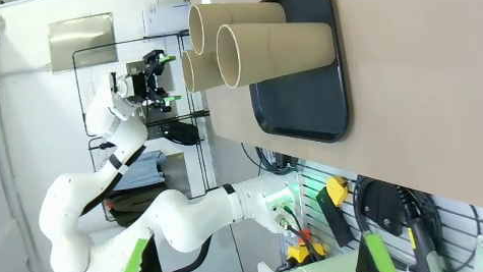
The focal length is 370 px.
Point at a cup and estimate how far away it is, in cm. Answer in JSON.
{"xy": [256, 53], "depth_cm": 45.6}
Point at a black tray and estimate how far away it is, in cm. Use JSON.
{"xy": [304, 106], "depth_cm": 64.4}
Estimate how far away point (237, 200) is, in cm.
103.9
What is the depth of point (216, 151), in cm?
439.3
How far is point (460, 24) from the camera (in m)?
0.32
